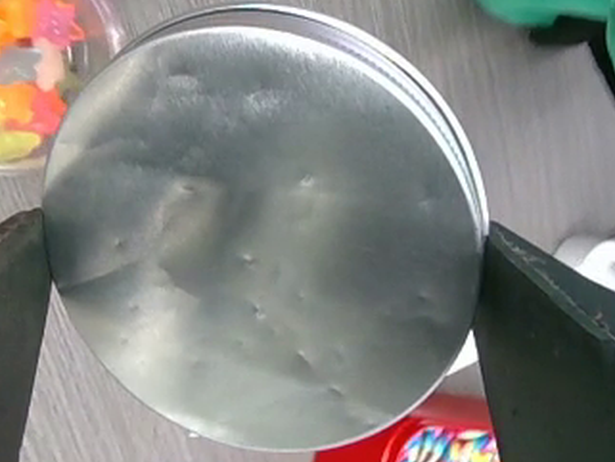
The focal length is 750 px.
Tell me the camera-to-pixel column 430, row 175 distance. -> around 12.1 cm
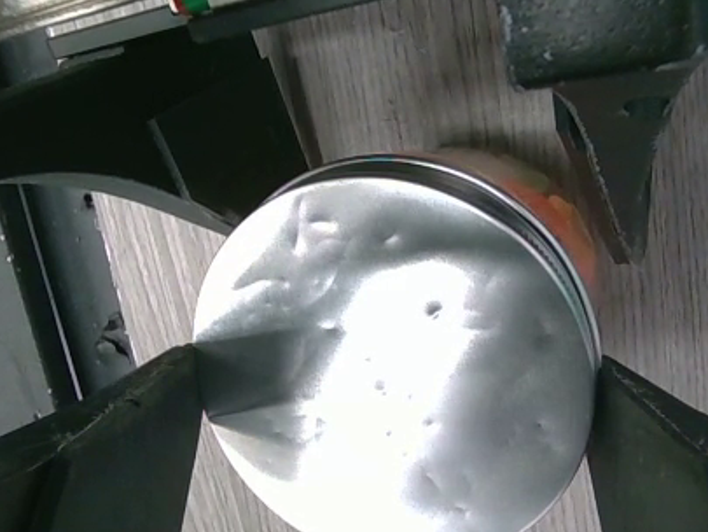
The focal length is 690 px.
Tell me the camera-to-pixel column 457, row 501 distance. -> around 13.2 cm
